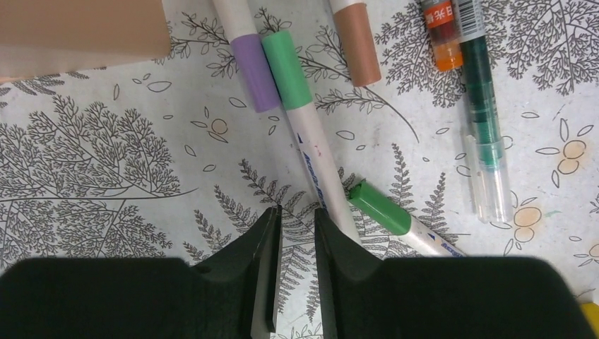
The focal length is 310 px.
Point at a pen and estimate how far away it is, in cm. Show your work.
Pixel: (234, 17)
Opposite edges: (234, 57), (261, 47)
Span in the image = sqrt((261 - 234)**2 + (57 - 47)**2) = 29 px
Physical span ~ 1.1 cm
Distance = focal length * physical span / span in the image = 310 * 1.1 / 29 = 11.8 cm
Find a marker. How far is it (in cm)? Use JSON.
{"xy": [277, 42], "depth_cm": 11.8}
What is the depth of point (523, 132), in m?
0.136
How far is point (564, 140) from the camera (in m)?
0.136
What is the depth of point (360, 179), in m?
0.146
